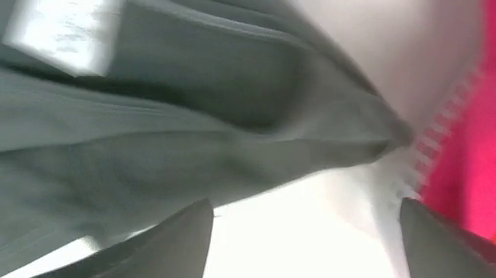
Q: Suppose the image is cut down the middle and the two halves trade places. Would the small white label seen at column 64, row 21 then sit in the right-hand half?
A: Yes
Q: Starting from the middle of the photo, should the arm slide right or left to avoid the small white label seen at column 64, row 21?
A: Right
